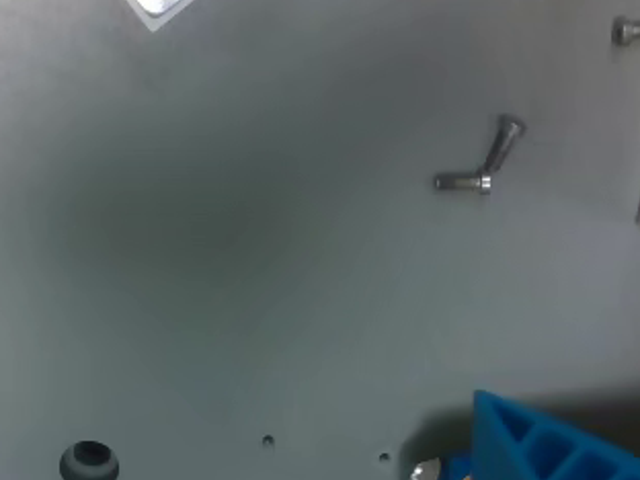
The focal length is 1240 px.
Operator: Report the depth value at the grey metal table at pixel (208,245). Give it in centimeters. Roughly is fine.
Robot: The camera is 32 centimeters from the grey metal table at pixel (208,245).
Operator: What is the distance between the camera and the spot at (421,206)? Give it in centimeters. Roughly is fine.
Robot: Approximately 32 centimeters.
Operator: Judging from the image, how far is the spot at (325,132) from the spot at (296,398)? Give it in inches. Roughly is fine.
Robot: Straight line: 3 inches.
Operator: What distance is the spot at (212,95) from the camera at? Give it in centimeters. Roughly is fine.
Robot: I'd say 31 centimeters.
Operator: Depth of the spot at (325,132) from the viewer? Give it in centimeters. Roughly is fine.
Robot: Depth: 31 centimeters.
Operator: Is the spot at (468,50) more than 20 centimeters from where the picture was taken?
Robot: Yep
